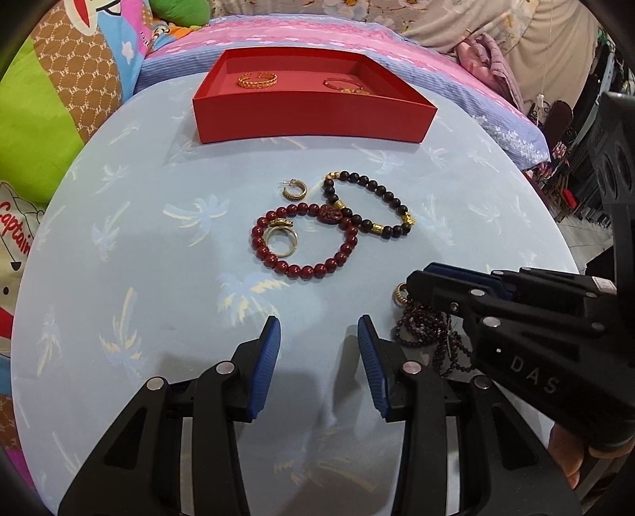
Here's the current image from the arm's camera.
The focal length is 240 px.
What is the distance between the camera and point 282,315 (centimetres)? 12.9 centimeters
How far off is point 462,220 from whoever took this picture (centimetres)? 18.8 centimeters
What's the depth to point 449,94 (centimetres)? 43.2 centimeters
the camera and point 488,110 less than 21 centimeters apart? No
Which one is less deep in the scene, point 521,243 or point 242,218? Point 242,218
